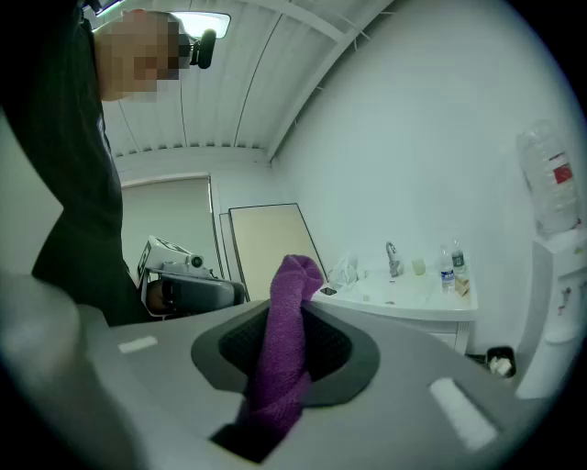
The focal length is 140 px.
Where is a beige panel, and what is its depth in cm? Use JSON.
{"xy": [270, 247], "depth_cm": 154.5}
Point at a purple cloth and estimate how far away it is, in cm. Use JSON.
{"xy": [284, 353], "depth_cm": 6.7}
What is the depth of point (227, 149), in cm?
203.4
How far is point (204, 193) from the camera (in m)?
1.90
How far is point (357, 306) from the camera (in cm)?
66.8
